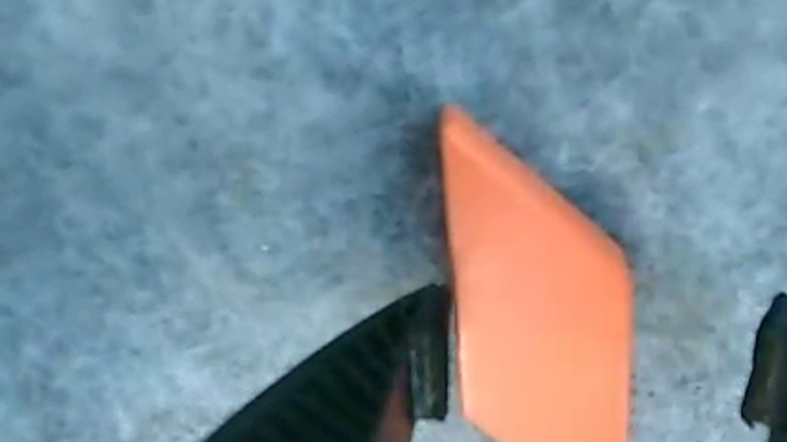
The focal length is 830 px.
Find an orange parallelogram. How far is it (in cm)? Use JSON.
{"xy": [543, 287], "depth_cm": 11.3}
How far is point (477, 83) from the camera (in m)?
0.11
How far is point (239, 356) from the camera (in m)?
0.13
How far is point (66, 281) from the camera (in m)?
0.12
